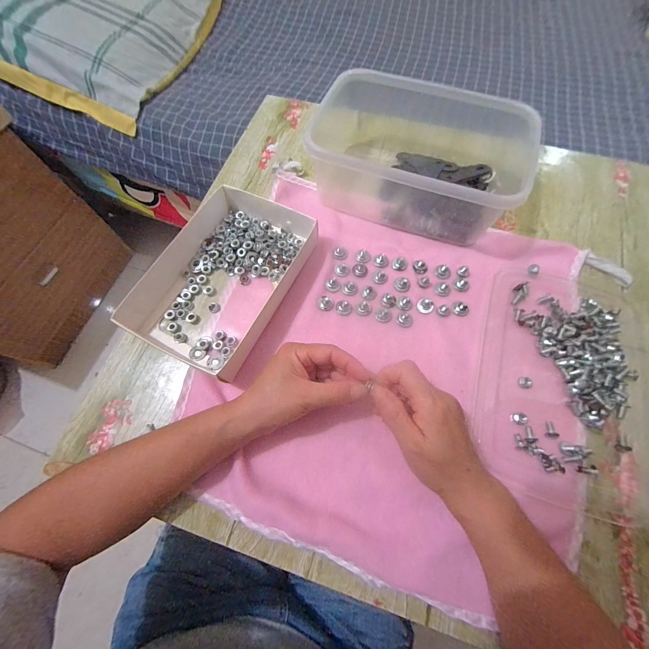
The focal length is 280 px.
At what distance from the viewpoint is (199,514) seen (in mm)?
260

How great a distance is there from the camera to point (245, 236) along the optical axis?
0.363 m

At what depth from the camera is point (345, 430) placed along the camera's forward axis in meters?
0.281

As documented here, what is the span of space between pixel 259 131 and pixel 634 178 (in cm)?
55.8

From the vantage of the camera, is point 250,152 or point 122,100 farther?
point 122,100

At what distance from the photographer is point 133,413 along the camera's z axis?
0.296m

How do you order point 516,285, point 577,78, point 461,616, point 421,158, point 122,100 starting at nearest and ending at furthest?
point 461,616 < point 516,285 < point 421,158 < point 122,100 < point 577,78

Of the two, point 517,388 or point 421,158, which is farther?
point 421,158

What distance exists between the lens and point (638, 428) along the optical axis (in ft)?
0.913

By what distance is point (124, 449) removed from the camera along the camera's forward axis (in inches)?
9.35

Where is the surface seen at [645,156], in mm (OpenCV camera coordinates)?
(639, -335, 563)

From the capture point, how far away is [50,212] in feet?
2.182

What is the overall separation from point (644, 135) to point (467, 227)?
0.618m

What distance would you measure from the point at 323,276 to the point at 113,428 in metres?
0.277

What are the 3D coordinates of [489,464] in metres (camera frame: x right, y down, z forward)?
(0.156, 0.132, 0.266)

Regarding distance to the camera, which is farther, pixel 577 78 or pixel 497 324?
pixel 577 78

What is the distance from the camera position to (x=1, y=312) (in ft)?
2.076

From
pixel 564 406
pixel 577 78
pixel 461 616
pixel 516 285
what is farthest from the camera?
pixel 577 78

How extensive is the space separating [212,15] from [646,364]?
1.184m

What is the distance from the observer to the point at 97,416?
0.975ft

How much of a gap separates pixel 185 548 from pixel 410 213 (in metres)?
0.502

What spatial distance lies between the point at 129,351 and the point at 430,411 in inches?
12.71

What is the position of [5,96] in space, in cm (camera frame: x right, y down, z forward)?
(-73.2, -52.3, 64.8)
